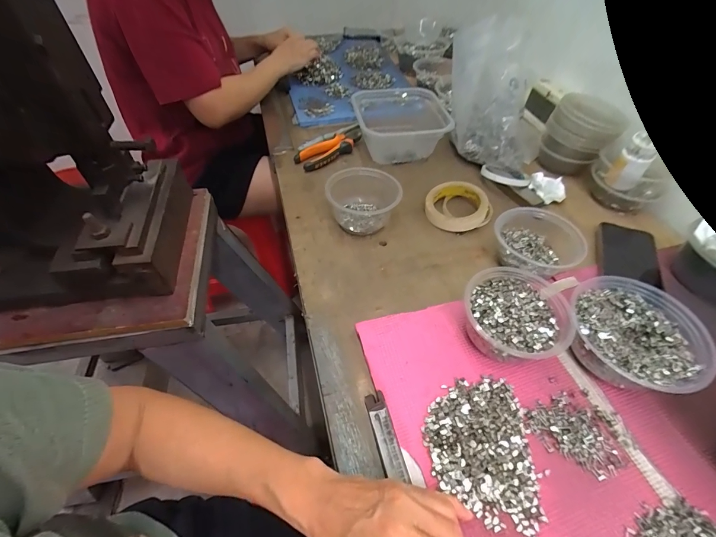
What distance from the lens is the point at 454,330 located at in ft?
1.370

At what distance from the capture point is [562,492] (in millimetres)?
315

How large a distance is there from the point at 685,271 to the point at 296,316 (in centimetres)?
91.6

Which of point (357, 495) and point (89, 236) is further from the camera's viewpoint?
point (89, 236)

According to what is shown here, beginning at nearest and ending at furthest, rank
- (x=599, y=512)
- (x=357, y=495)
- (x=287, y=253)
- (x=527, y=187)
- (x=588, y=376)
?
(x=357, y=495) → (x=599, y=512) → (x=588, y=376) → (x=527, y=187) → (x=287, y=253)

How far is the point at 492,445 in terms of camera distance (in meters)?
0.329

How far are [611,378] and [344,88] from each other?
29.76 inches

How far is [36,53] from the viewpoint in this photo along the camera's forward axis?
1.016 feet

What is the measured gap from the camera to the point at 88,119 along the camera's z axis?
0.385 m

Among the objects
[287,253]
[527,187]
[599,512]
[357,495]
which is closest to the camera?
[357,495]

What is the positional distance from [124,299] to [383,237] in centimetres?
39.2

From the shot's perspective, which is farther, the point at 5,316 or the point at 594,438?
the point at 5,316

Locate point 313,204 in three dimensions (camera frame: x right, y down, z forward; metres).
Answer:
(-0.078, -0.110, 0.585)

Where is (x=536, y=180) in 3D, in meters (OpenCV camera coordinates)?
(0.307, -0.152, 0.581)

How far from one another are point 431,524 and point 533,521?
0.112m

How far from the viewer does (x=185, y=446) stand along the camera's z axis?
308mm

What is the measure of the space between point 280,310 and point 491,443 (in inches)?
30.24

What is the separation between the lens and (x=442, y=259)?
1.671 ft

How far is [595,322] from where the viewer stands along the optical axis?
1.210 feet

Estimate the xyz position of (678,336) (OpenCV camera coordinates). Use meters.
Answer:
(0.355, 0.075, 0.374)

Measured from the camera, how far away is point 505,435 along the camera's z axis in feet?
1.112

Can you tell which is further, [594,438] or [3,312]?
[3,312]

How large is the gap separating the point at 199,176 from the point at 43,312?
55.4cm
